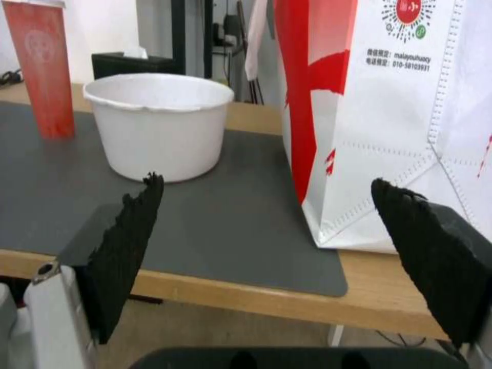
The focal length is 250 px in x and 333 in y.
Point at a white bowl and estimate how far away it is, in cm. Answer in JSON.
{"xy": [159, 126], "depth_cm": 32.7}
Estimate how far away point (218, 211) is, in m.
0.345
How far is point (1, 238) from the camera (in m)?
0.260
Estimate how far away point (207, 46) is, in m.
1.441
